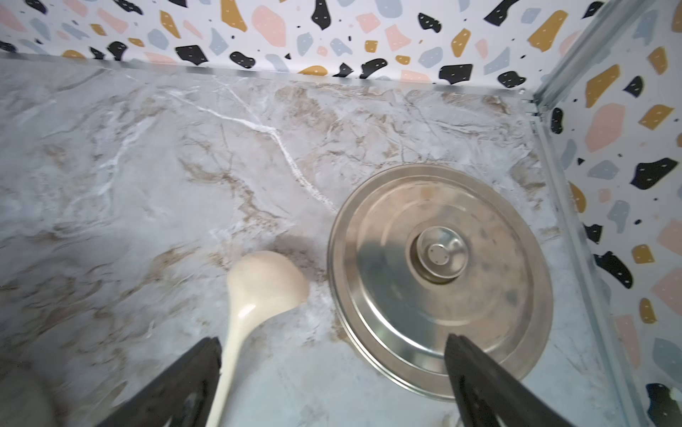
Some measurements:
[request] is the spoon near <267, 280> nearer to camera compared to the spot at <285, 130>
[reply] Yes.
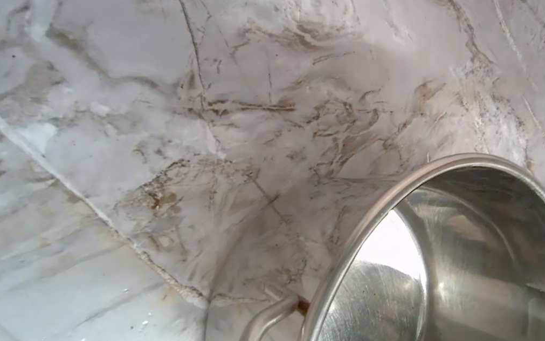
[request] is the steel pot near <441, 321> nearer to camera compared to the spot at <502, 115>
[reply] Yes.
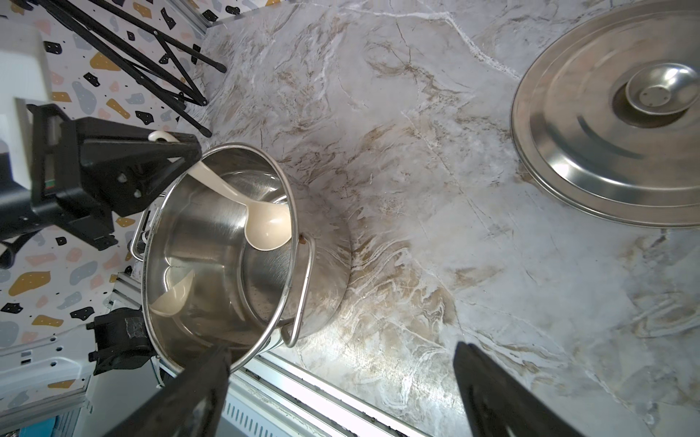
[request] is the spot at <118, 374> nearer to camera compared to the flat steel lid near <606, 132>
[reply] No.
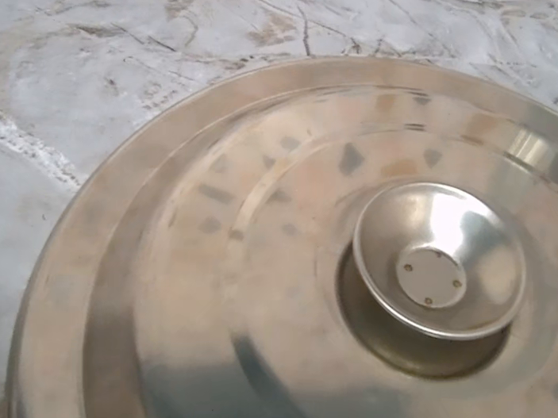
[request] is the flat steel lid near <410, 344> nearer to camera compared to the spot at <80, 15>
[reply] Yes.
